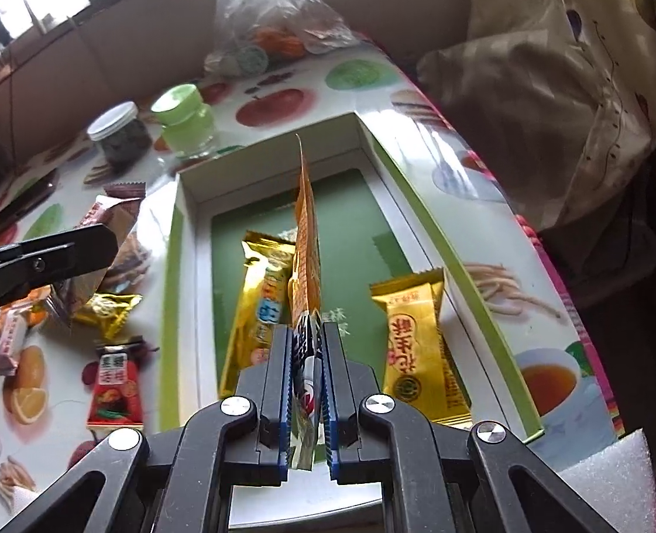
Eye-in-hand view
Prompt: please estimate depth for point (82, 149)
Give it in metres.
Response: Around 0.477 m

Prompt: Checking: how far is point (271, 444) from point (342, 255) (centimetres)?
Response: Around 15.2 cm

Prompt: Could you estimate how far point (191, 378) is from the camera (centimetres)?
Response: Around 17.8 cm

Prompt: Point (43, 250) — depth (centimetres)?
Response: Around 10.1 cm

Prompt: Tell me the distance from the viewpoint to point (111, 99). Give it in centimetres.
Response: Around 54.9 cm

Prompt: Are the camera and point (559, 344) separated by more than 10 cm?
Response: Yes

